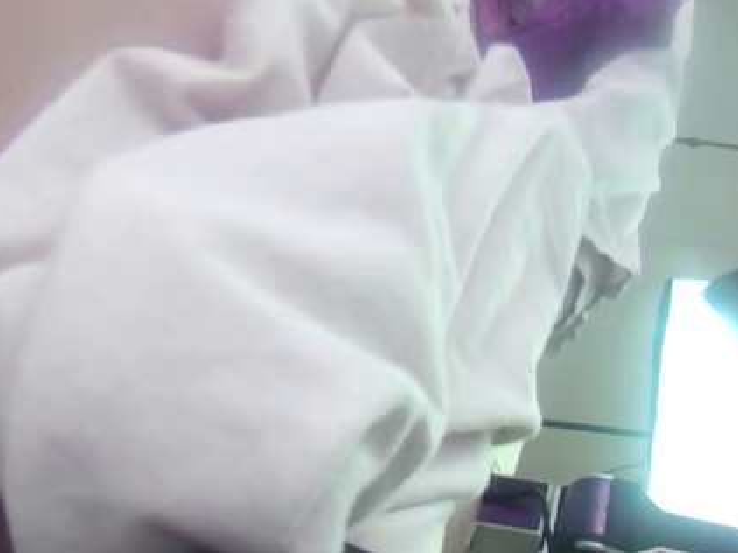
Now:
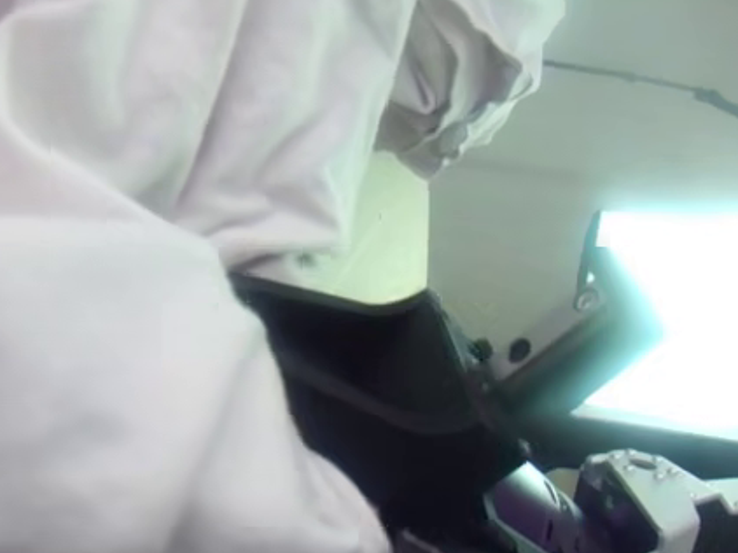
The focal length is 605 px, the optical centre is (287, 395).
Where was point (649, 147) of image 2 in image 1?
[713, 211]
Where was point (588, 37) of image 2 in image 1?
hidden
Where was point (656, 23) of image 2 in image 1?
[714, 86]
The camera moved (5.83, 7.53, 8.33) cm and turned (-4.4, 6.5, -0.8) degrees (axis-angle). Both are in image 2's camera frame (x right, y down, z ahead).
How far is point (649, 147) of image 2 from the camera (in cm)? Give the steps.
Same point in image 1: (713, 211)
Lens distortion: too large to triangulate
Depth ~ 138.5 cm
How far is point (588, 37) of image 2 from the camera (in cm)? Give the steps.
Same point in image 1: hidden, so can't triangulate
Depth ~ 133.1 cm
